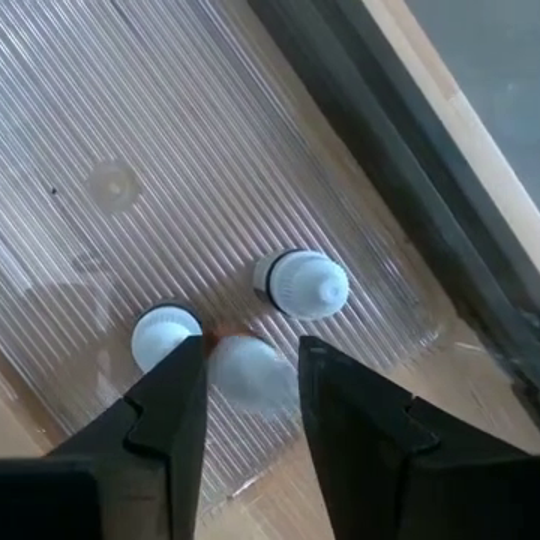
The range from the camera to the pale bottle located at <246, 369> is 14.5 centimetres.
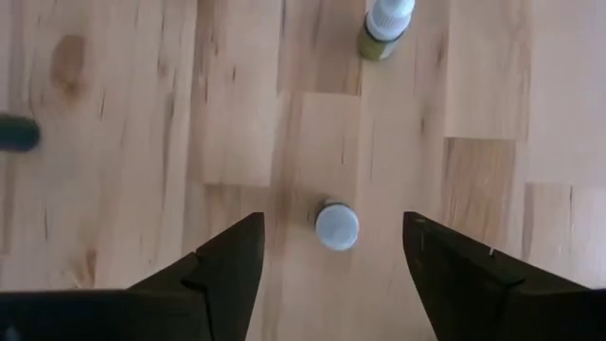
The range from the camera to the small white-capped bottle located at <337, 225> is 12.4 centimetres.
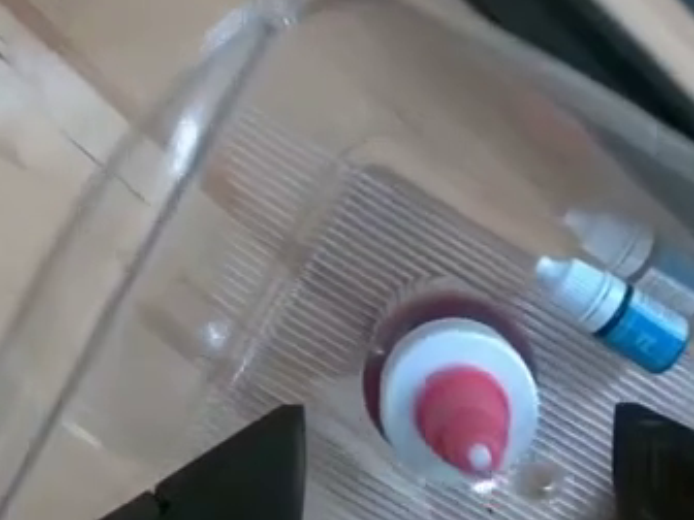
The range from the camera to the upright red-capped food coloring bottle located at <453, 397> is 10.5 centimetres.
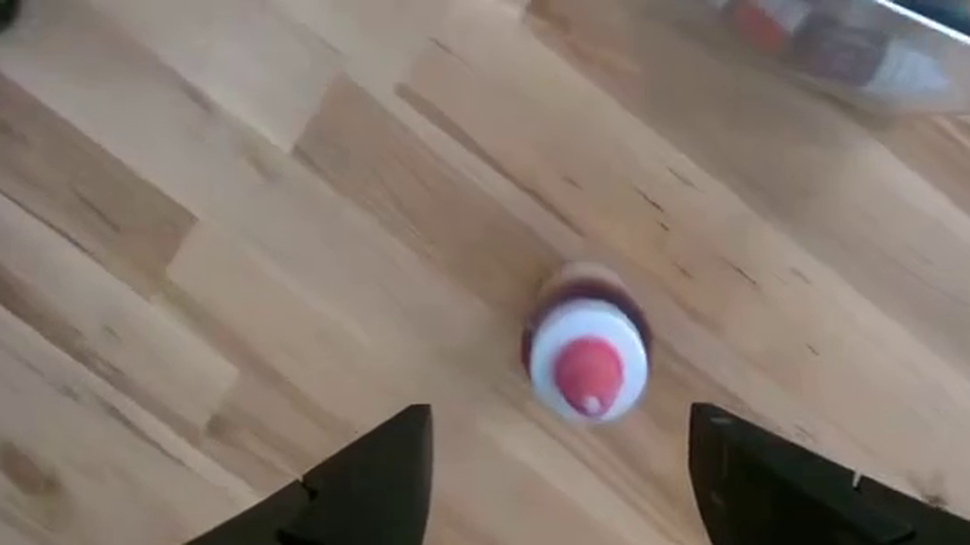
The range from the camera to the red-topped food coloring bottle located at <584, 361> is 12.5 centimetres.
